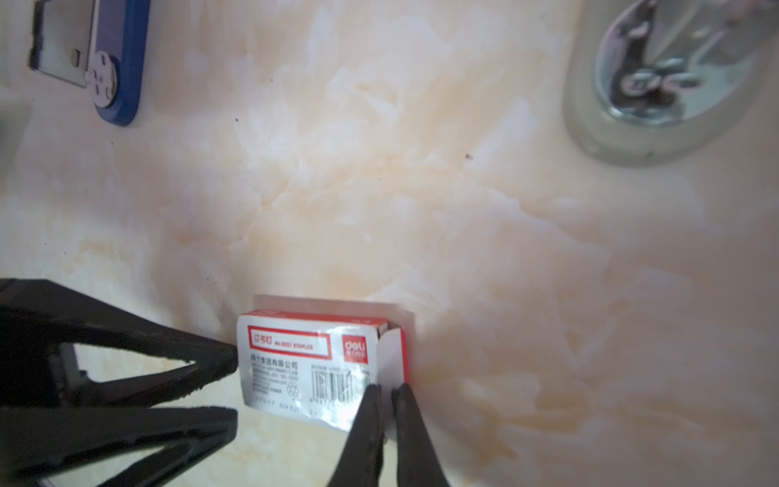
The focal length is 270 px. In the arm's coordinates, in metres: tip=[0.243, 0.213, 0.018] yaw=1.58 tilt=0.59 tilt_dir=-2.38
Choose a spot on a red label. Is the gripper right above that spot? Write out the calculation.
Red label: pixel (355, 349)
Where the gripper would land: (396, 384)
Offset right in the image ≈ -0.011 m
Offset up in the image ≈ 0.015 m
Image right, in the arm's axes = (cos(yaw), sin(yaw)) = (cos(1.58), sin(1.58)) = (-0.009, 1.000)
Image up, in the arm's axes = (-sin(yaw), cos(yaw)) = (-1.000, -0.009)
Move = offset right × image right + offset up × image up = -0.011 × (-0.009, 1.000) + 0.015 × (-1.000, -0.009) = (-0.015, -0.011) m
Target = tip + move = (0.243, 0.213) + (-0.015, -0.011) = (0.228, 0.202) m
Length of the move = √((-0.015)² + (-0.011)²) = 0.019 m
Lined up (within 0.02 m)? 0.019 < 0.02, so yes
